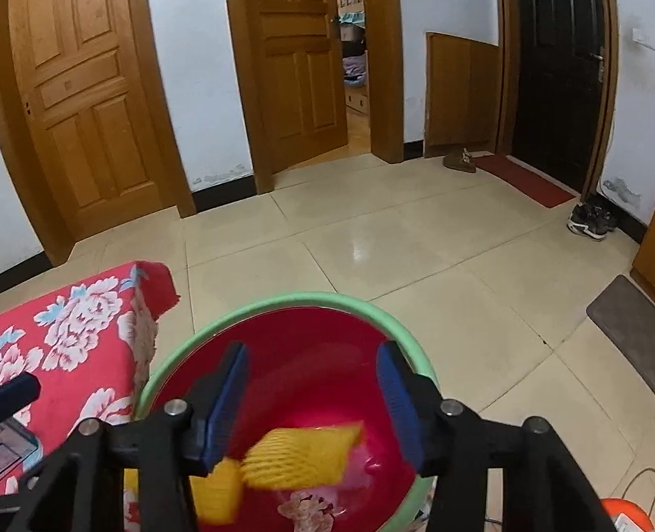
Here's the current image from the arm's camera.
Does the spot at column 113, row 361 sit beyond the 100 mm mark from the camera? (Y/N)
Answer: Y
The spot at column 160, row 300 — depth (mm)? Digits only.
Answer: 365
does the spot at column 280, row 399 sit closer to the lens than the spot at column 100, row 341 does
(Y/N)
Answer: N
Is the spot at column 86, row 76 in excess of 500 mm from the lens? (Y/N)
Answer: Y
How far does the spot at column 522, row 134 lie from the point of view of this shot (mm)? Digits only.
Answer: 1901
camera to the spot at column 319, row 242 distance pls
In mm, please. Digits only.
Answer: 1278
